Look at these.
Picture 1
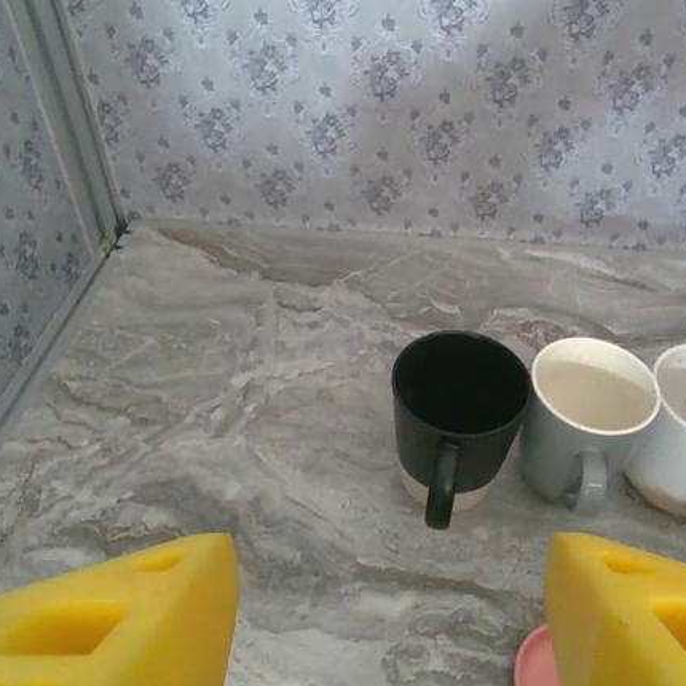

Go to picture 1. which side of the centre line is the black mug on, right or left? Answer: right
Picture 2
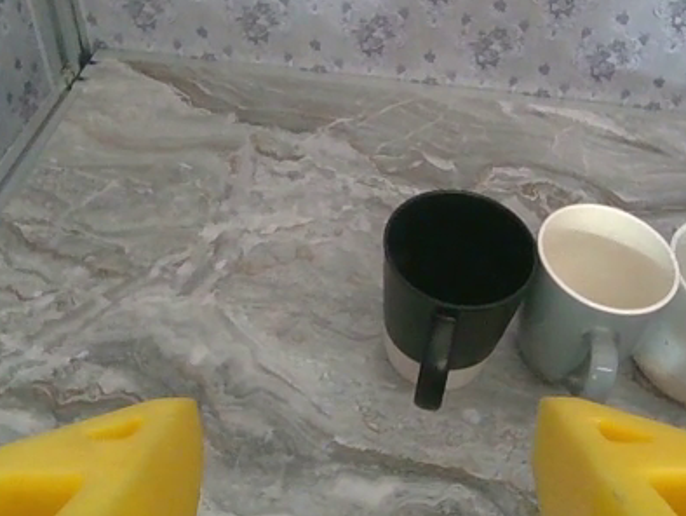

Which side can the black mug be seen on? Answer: right
